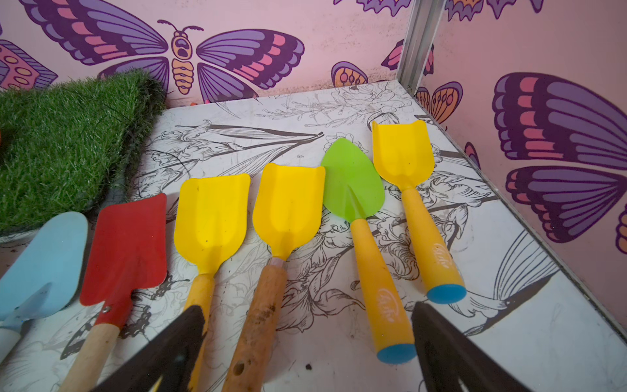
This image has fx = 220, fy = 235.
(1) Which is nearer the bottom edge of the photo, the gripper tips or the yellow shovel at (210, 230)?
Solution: the gripper tips
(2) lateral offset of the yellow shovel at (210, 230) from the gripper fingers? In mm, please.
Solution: 97 mm to the left
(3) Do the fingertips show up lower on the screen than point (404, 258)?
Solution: yes
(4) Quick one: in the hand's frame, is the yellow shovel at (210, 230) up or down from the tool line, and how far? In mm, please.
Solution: 38 mm down
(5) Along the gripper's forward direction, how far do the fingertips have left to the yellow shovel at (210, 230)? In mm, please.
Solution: 112 mm
